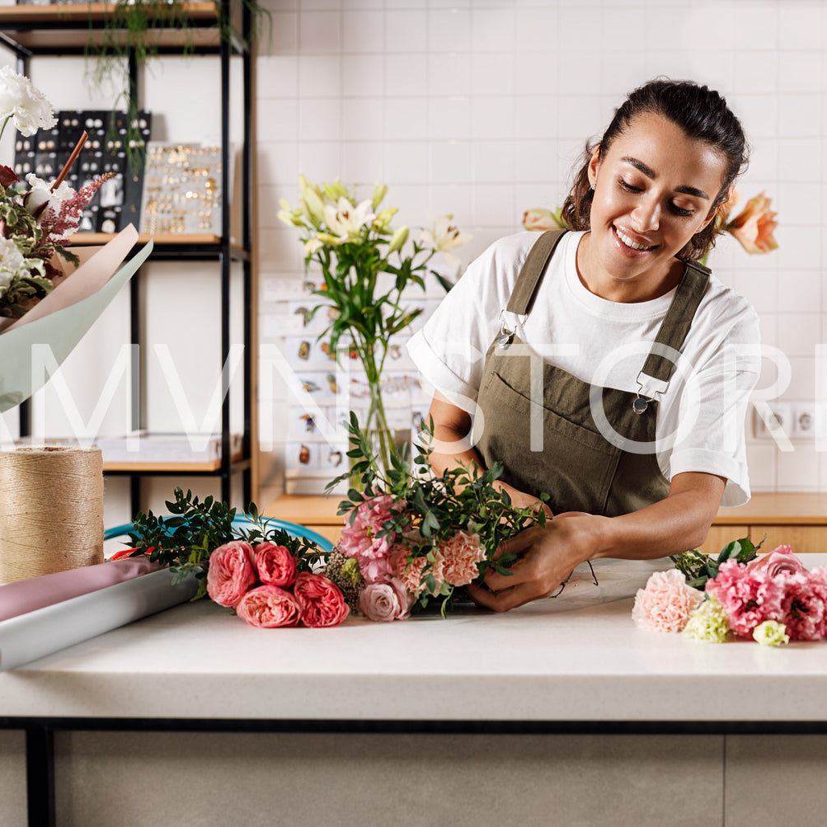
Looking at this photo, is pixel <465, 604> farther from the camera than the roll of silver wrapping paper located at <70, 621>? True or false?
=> true
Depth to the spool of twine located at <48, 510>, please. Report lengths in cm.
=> 143.9 cm
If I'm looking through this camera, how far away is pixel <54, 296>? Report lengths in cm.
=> 134.3 cm
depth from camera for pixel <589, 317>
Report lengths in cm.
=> 212.5 cm
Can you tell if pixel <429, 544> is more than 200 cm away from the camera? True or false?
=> false
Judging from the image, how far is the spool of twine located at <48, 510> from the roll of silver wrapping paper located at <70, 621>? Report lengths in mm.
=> 231 mm
